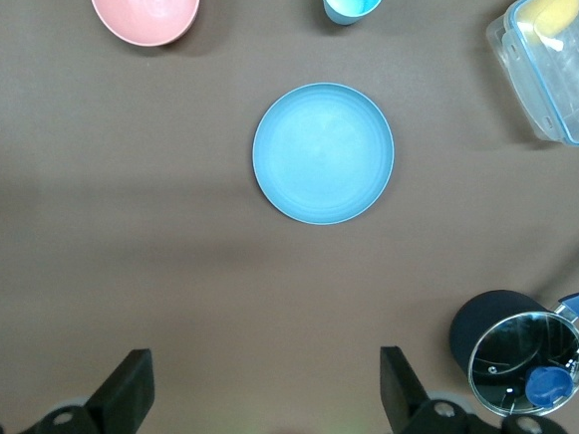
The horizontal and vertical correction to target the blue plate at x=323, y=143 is 5.8 cm to the right and 11.3 cm up.
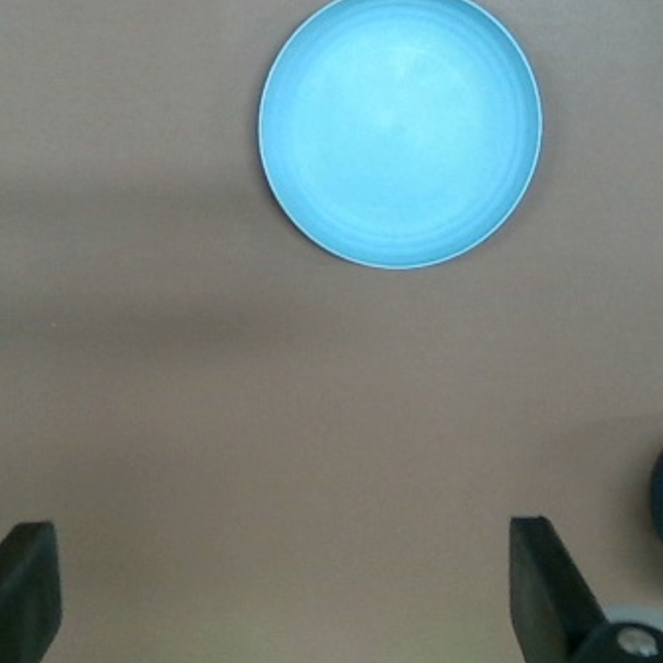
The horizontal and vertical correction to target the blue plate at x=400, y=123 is 6.0 cm to the right and 10.5 cm up.
